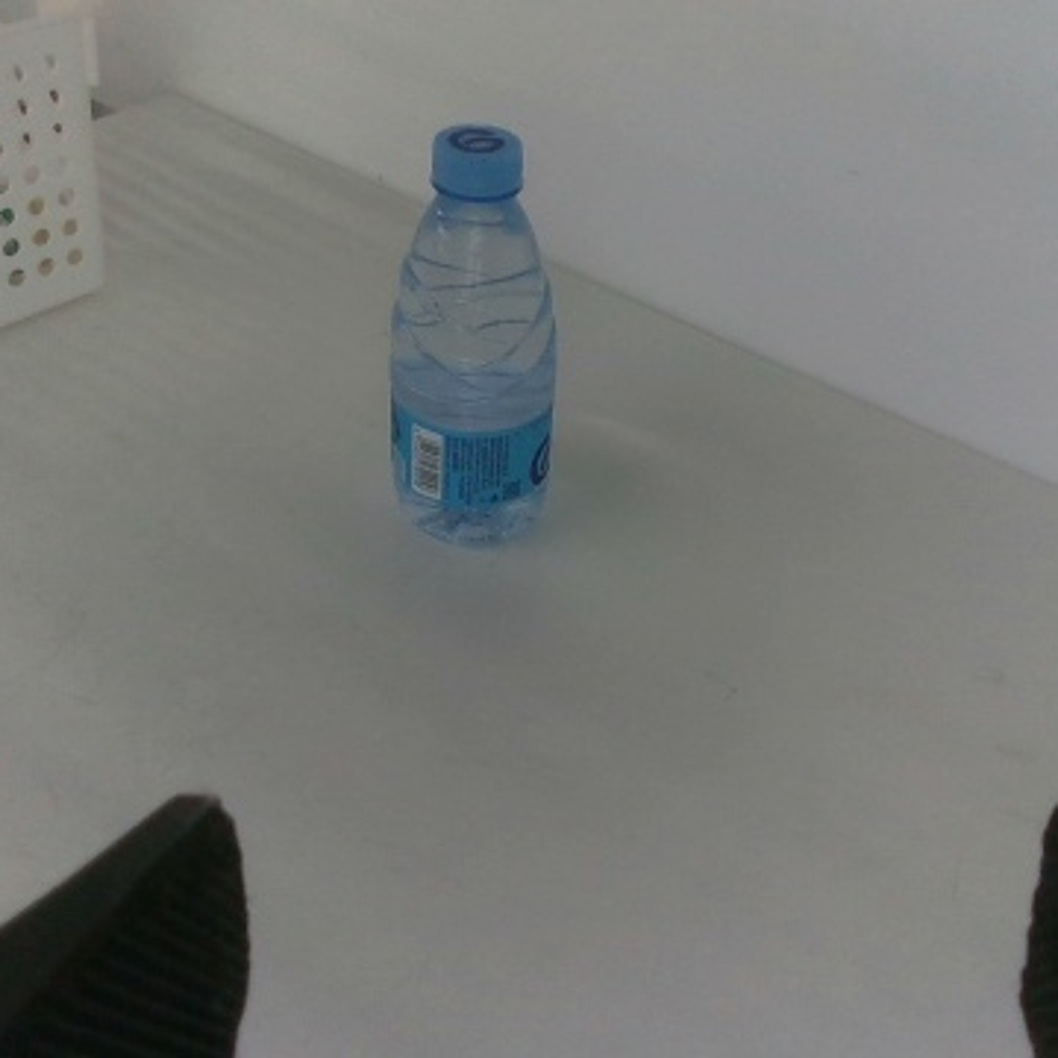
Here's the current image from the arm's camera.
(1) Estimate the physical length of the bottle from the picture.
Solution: around 6.4 in
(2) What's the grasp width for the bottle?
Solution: That'd be about 2.4 in.
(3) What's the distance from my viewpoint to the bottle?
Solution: Around 18.9 in.
